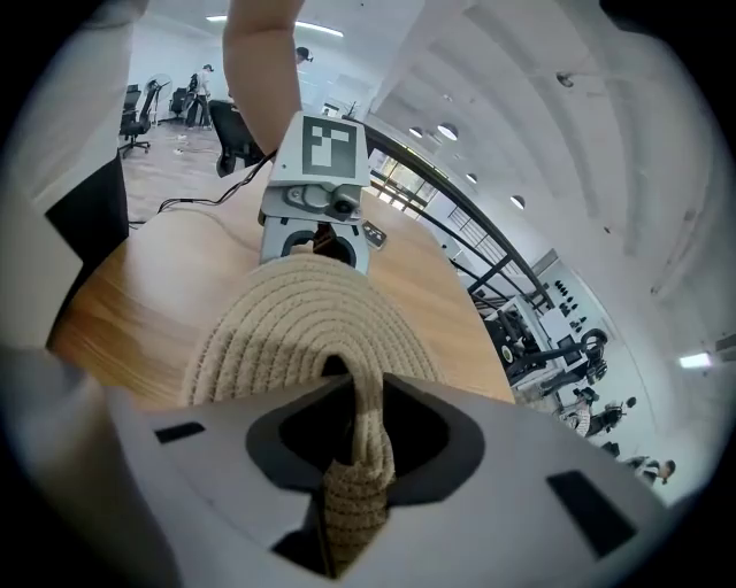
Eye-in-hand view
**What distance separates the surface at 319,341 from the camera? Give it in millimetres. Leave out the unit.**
108

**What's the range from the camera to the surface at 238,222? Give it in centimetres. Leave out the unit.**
25.4

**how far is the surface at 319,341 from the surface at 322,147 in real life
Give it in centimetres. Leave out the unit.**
16.2

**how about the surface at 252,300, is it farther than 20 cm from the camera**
no

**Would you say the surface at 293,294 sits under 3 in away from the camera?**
no

